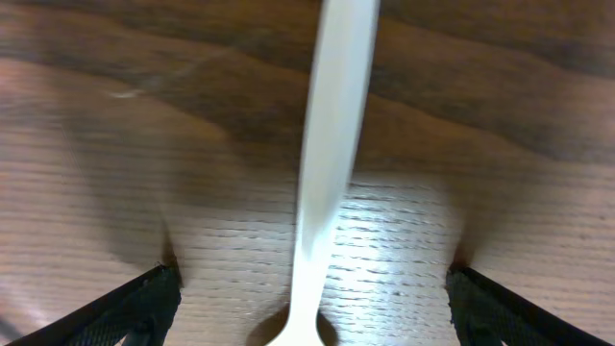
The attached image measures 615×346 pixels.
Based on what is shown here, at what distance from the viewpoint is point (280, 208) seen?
0.085 m

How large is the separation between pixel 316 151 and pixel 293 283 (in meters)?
0.044

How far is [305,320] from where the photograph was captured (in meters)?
0.100

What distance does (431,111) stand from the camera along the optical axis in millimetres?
71

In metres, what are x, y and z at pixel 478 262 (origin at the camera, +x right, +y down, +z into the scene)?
(0.050, 0.026, 0.092)

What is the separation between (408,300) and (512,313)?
38mm

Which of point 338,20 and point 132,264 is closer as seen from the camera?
point 338,20

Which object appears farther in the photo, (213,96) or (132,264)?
(132,264)

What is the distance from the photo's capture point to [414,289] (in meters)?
0.098

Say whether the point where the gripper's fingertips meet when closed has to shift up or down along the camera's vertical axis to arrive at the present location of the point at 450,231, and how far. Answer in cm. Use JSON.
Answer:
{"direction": "up", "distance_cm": 1.8}

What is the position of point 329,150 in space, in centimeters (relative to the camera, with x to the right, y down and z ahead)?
(0.5, -0.6, 7.6)

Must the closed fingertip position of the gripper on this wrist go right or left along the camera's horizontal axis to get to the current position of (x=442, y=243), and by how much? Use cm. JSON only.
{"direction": "right", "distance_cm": 3.9}

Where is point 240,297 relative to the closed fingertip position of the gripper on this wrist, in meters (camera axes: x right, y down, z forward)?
(-0.022, 0.007, 0.006)

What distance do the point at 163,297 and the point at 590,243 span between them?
123 millimetres

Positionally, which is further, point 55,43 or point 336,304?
point 336,304

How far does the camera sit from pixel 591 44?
64 millimetres

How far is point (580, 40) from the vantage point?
6.4 cm

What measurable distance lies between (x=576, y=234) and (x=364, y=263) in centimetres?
6.0

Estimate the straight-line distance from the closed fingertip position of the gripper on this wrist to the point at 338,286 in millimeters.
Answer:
11

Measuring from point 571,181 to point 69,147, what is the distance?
12.8cm

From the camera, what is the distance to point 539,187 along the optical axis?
80 millimetres

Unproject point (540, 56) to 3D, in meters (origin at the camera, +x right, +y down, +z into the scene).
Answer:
(0.049, -0.025, 0.065)

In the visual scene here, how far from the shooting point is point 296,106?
7.2cm

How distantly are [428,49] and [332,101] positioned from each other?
2.3 cm

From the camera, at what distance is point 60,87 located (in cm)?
7.1
